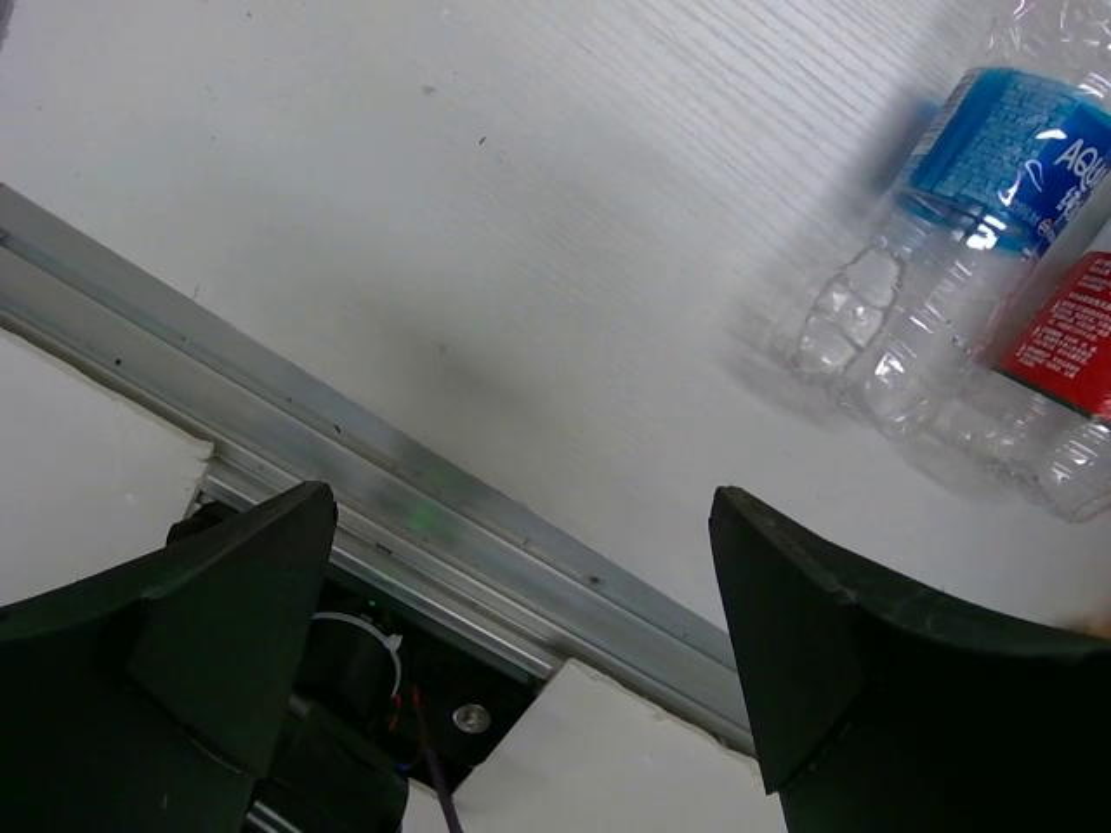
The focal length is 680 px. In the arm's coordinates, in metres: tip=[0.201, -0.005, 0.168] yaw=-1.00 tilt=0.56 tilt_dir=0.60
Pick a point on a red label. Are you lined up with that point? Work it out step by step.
Red label: at (1063, 354)
Going straight down, the gripper lands at: (540, 344)
Gap right in the image ~ 0.192 m
Gap up in the image ~ 0.007 m
Image right, in the arm's axes = (cos(yaw), sin(yaw)) = (cos(-1.00), sin(-1.00)) = (0.540, -0.841)
Image up, in the arm's axes = (-sin(yaw), cos(yaw)) = (0.841, 0.540)
Move = gap right * image right + gap up * image up = 0.192 * (0.540, -0.841) + 0.007 * (0.841, 0.540) = (0.110, -0.158) m
New position = tip + move = (0.201, -0.005) + (0.110, -0.158) = (0.311, -0.163) m
Length of the move = sqrt(0.110**2 + (-0.158)**2) = 0.193 m
Lined up (within 0.02 m)? 0.193 >= 0.02, so no
